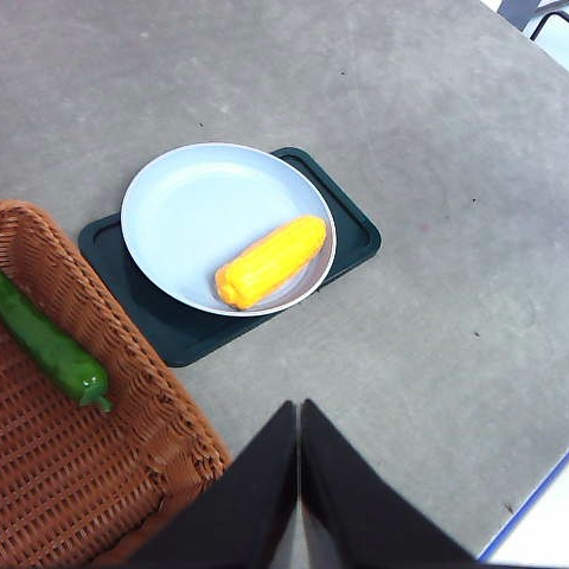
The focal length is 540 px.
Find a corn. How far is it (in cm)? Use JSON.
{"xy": [273, 260], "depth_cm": 50.4}
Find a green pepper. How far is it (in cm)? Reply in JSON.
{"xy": [31, 326], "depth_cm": 40.5}
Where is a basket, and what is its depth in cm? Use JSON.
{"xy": [19, 475], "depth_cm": 37.1}
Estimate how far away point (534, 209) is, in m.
0.681
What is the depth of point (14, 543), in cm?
35.0
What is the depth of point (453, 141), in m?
0.718
